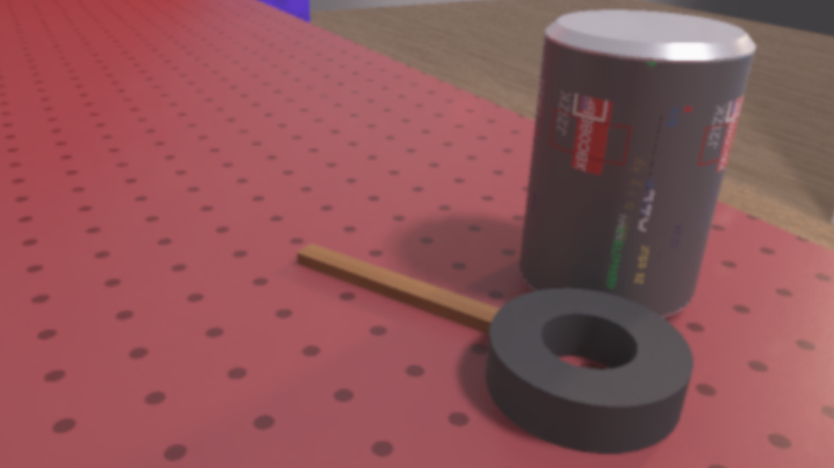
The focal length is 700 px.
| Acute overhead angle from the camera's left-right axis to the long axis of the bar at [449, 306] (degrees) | 32 |
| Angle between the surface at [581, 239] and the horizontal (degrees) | 90 |
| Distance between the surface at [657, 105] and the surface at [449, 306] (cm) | 10.7 |
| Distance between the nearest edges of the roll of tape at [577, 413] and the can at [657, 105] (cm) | 0.5 |
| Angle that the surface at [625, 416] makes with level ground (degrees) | 90 |
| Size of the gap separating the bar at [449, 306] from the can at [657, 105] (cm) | 2.1 |
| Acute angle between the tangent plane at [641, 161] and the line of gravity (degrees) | 0 |
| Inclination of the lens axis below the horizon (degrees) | 27 |
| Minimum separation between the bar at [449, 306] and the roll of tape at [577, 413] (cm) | 0.4 |
